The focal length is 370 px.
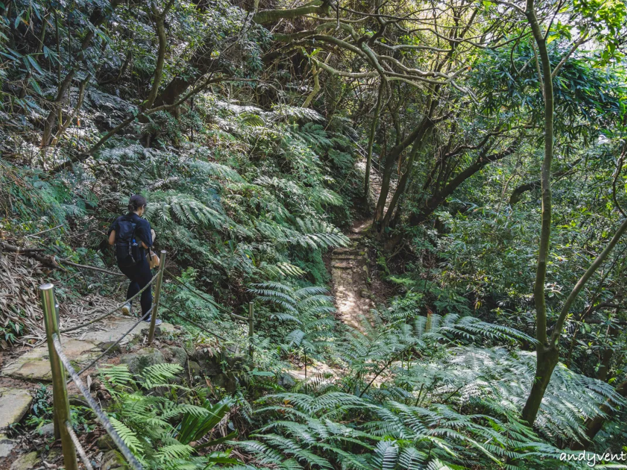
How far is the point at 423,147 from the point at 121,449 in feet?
38.7

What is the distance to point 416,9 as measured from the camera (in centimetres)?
1029

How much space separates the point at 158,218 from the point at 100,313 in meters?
1.64

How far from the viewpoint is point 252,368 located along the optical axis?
3.90 meters

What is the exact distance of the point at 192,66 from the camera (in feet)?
20.3

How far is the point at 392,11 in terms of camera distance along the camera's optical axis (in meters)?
9.95

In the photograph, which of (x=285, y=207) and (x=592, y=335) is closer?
(x=592, y=335)

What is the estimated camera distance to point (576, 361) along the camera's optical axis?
753 centimetres

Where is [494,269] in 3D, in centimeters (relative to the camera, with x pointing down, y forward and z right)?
(69, 748, 362)

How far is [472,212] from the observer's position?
9767 millimetres

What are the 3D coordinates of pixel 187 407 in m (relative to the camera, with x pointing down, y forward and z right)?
(1.11, 2.36, -0.82)

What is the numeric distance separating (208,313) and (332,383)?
1.86 meters

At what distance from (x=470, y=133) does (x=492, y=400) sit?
6816 mm

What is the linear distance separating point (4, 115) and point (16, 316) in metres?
2.08

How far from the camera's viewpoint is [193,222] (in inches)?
211

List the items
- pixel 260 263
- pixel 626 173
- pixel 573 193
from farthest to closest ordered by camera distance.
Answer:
pixel 573 193 → pixel 260 263 → pixel 626 173

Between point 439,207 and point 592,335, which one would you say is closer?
point 592,335

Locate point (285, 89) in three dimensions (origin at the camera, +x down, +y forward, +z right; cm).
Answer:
(-458, 1160, -88)

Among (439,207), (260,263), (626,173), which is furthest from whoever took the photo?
(439,207)

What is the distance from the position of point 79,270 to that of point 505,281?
713cm

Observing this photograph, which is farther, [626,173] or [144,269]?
[626,173]

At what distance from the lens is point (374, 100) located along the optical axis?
39.7 feet

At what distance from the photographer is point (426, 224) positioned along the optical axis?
1183 centimetres
